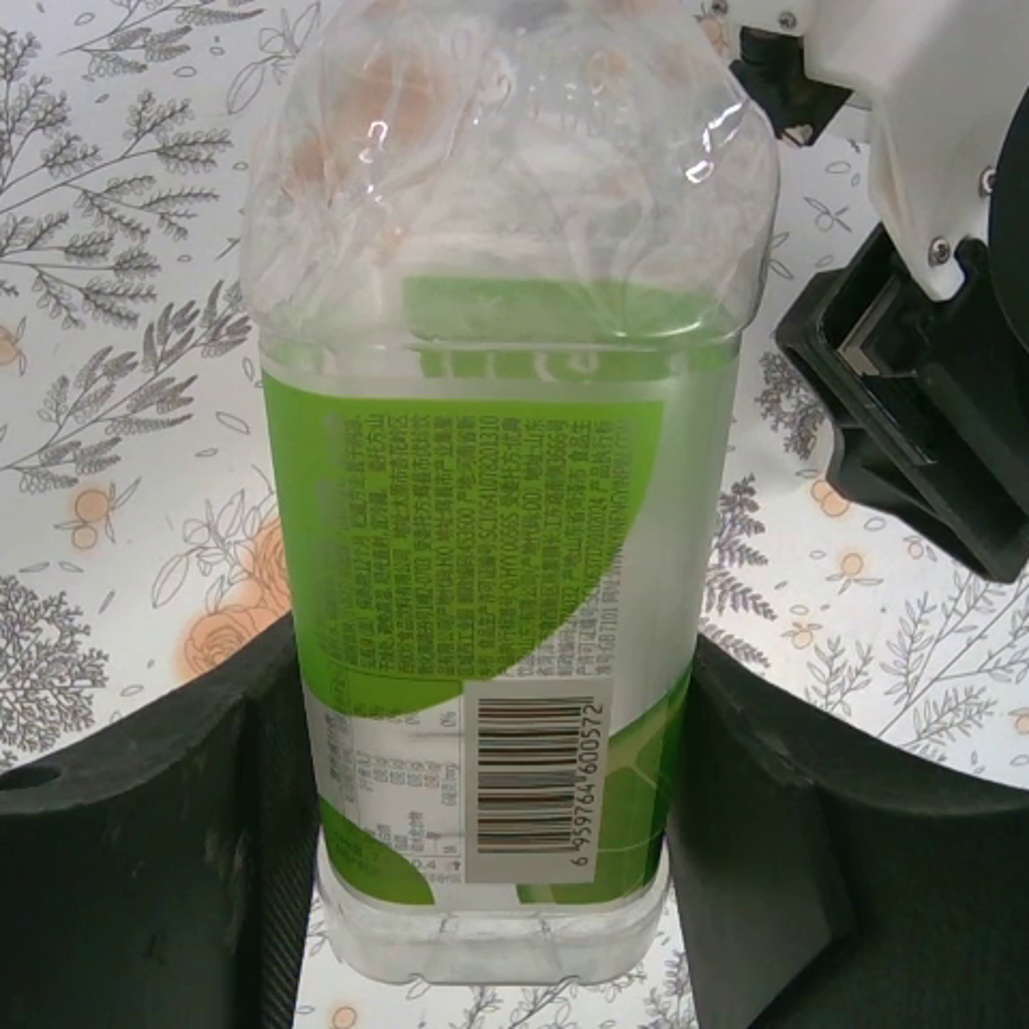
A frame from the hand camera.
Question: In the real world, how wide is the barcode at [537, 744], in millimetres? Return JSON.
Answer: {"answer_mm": 16}

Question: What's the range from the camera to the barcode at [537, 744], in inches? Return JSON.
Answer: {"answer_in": 3.9}

